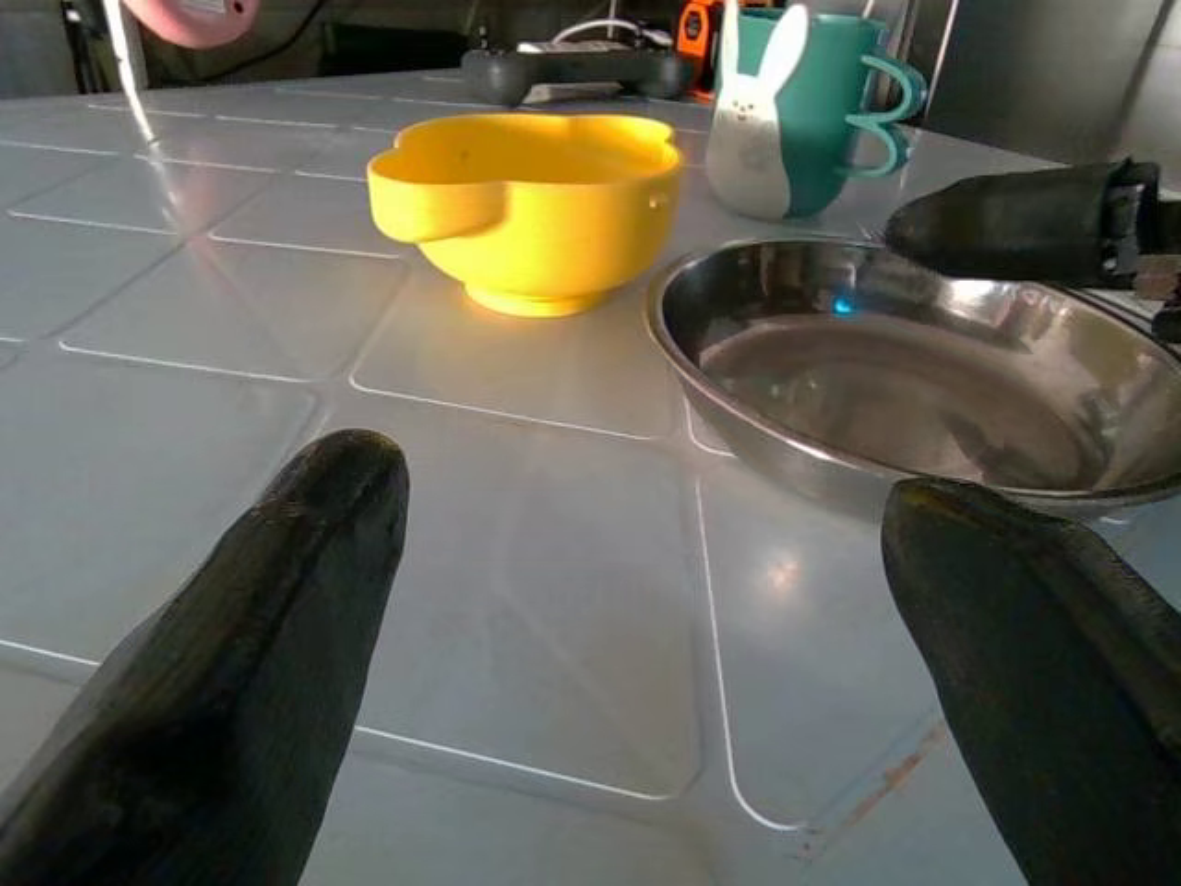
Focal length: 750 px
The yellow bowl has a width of 10.3 centimetres.
